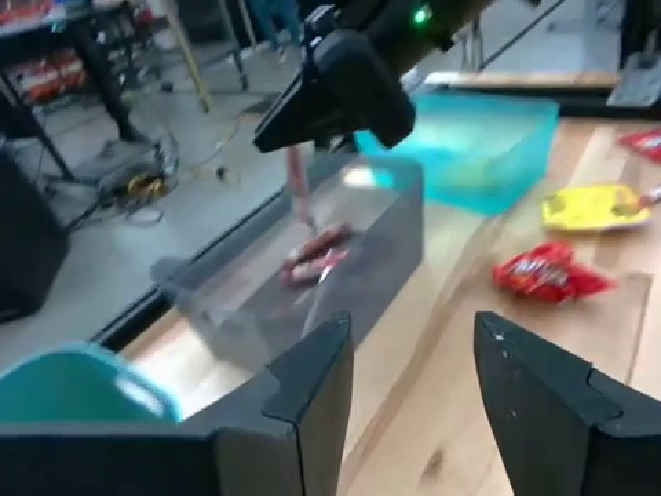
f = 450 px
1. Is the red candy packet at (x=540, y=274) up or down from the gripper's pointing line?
down
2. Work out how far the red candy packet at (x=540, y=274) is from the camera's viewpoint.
0.318 m
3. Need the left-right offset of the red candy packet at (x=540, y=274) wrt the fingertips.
0.108 m to the right
